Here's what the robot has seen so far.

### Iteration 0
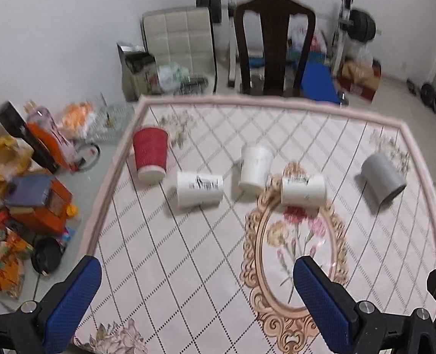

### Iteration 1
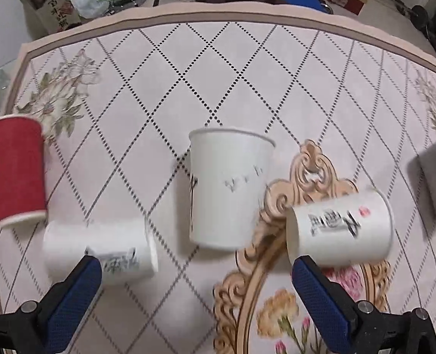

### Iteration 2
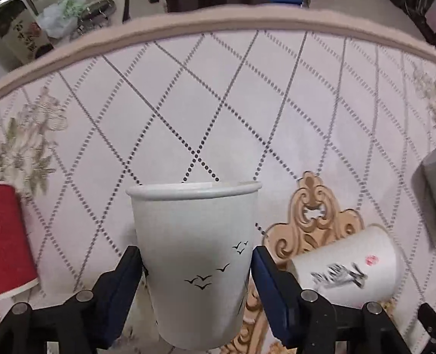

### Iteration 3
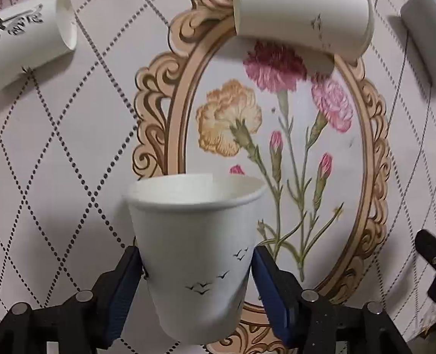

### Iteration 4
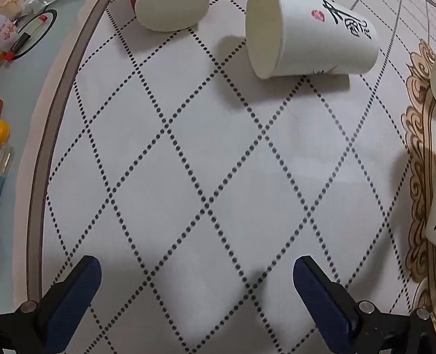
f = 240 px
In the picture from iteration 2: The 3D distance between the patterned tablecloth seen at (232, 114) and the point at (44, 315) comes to 8.6 inches.
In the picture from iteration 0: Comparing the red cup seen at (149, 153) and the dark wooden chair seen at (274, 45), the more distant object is the dark wooden chair.
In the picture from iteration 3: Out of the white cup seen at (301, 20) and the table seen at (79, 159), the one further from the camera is the table.
